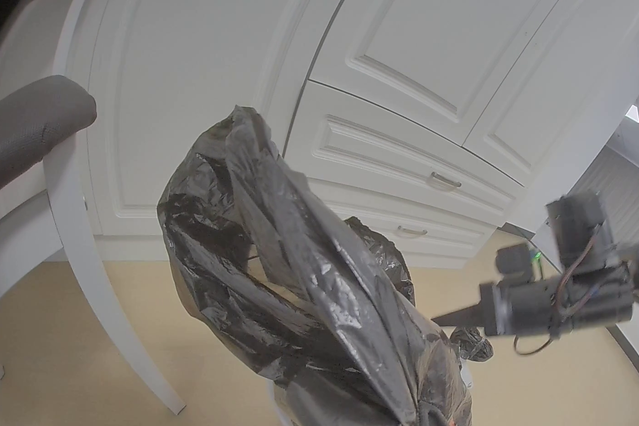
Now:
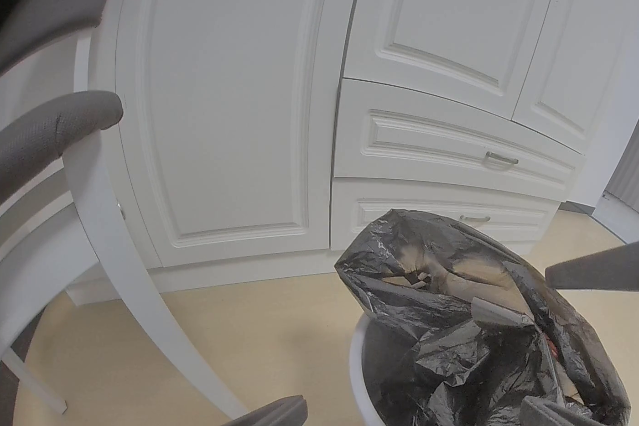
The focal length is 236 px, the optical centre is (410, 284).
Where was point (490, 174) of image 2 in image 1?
[432, 192]
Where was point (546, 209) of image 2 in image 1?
[482, 230]
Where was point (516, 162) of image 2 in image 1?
[459, 185]
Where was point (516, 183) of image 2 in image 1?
[456, 204]
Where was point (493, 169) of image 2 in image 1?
[436, 188]
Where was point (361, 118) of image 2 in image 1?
[318, 121]
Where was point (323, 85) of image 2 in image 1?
[288, 84]
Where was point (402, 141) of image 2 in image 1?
[353, 149]
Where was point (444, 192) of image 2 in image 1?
[386, 202]
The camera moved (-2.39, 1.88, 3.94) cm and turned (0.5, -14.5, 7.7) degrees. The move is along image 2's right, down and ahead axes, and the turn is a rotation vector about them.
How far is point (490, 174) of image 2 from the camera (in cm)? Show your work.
Match in image 1: (432, 192)
Lens distortion: too large to triangulate
Depth by eye ≈ 55.4 cm
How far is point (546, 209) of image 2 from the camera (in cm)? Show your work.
Match in image 1: (482, 230)
Lens distortion: too large to triangulate
Depth by eye ≈ 74.9 cm
